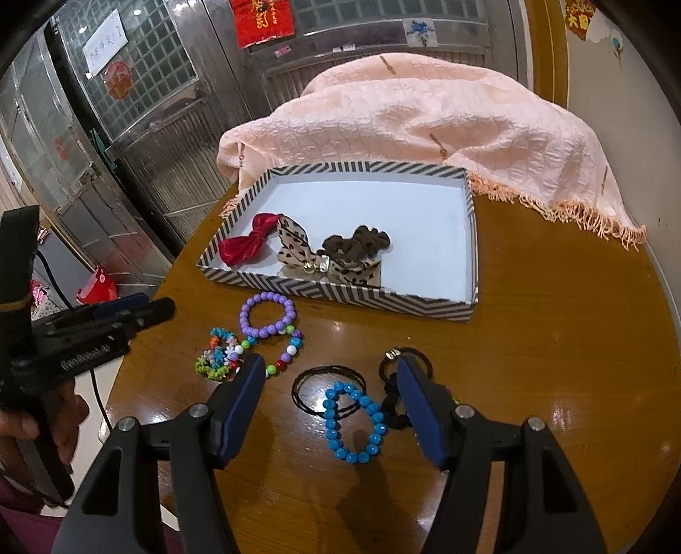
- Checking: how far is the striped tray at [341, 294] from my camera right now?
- Roughly 25.4 cm.
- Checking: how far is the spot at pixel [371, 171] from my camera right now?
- Roughly 36.8 cm.
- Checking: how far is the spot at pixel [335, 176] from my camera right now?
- Roughly 39.7 cm.
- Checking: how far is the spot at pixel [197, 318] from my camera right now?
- Roughly 31.3 cm.
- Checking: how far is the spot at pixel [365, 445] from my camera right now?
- Roughly 18.5 cm.
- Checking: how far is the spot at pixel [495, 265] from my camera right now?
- Roughly 25.2 cm.
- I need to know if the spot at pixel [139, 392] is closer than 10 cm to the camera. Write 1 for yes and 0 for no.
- 0
